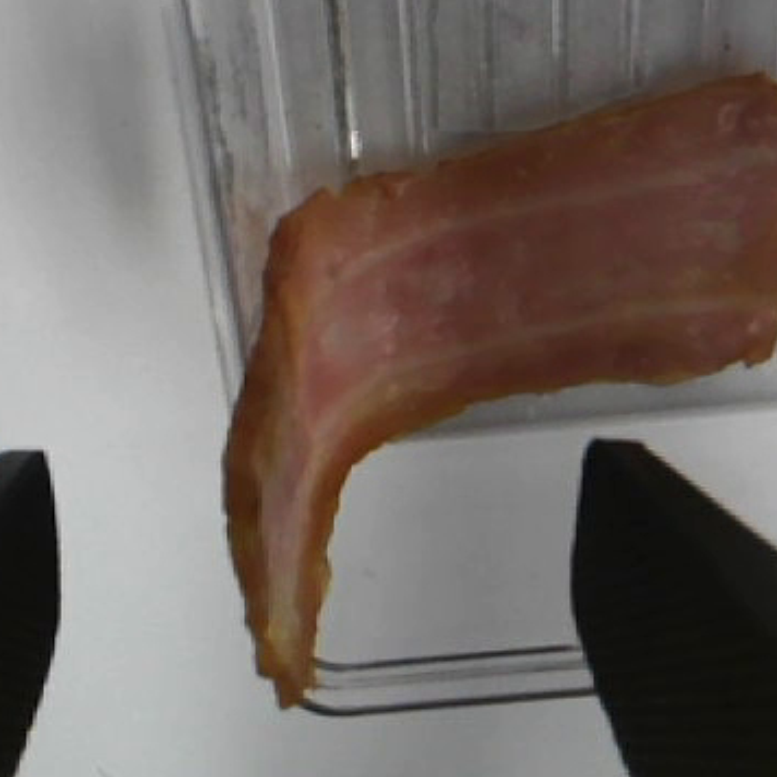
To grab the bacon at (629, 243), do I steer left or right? Right
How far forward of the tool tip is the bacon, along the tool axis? Roughly 5 centimetres
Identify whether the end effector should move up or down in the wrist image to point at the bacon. Up
